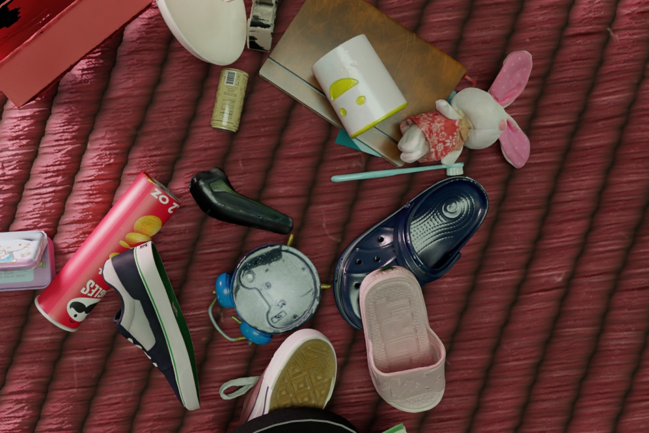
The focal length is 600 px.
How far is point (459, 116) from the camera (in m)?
0.723
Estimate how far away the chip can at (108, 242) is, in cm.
79.0
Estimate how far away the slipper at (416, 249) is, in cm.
77.5
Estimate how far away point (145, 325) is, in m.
0.731
